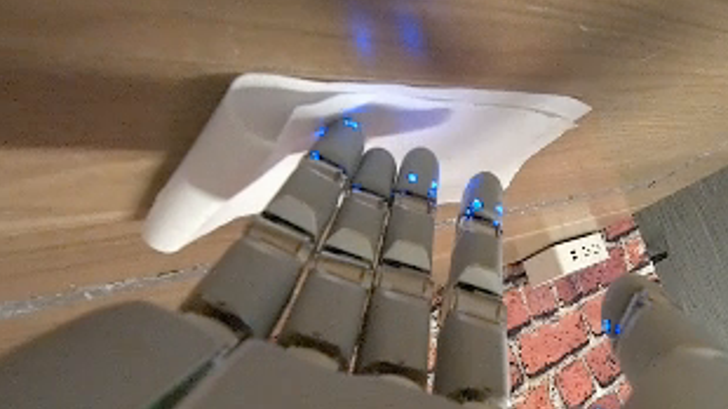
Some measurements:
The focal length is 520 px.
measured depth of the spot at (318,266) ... 11.8 cm
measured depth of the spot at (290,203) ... 12.5 cm
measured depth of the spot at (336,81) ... 15.3 cm
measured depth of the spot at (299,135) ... 15.6 cm
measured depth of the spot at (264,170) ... 16.5 cm
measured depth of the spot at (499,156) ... 23.5 cm
